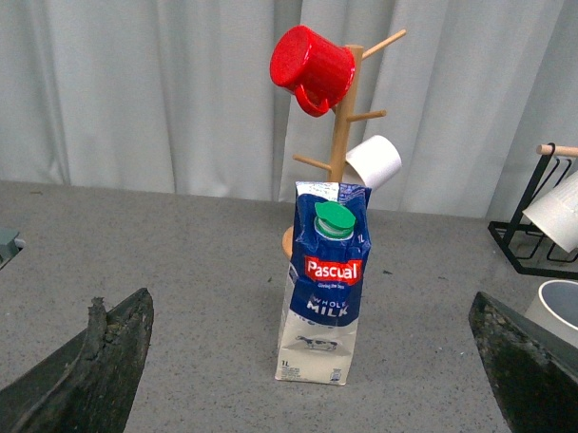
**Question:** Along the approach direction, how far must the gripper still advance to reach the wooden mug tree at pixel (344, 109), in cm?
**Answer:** around 40.3 cm

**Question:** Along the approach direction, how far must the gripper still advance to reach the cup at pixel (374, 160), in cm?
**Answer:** around 41.1 cm

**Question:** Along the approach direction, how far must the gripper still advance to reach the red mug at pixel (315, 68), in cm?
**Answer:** around 35.3 cm

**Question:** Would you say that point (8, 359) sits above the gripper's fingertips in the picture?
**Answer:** no

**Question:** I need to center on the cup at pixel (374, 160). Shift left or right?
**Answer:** right

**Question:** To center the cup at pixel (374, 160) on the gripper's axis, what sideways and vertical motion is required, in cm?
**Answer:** right 12.5 cm / down 10.2 cm

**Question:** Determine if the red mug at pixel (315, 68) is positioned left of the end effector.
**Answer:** no

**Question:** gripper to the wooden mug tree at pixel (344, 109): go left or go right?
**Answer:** right

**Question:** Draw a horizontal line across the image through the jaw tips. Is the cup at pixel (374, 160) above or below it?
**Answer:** above

